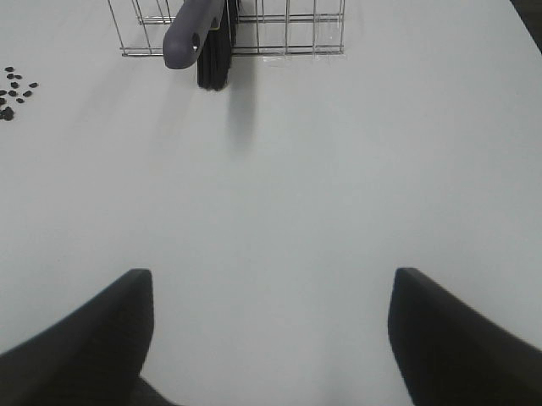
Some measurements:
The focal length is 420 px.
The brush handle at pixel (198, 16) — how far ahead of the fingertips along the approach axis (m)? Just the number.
0.316

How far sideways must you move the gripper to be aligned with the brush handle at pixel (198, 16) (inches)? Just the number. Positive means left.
+2.3

